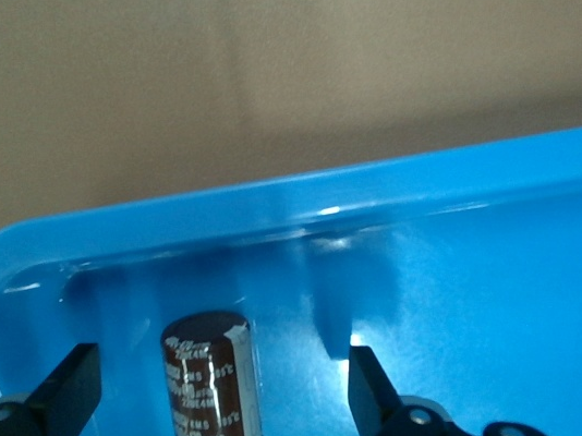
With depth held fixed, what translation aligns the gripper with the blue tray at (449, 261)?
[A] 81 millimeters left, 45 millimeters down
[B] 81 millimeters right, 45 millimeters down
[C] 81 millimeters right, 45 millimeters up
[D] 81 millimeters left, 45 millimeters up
[C]
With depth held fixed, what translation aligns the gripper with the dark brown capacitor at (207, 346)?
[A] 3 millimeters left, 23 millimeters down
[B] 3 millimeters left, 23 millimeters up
[B]
